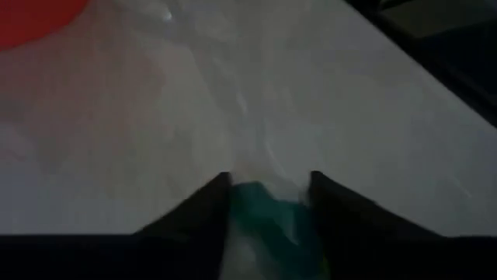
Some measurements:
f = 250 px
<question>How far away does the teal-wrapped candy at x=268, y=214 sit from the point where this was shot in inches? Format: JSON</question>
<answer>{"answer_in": 3.9}</answer>
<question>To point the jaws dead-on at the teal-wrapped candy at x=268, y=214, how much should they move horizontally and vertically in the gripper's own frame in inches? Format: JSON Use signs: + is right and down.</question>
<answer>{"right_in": -0.1, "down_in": 0.2}</answer>
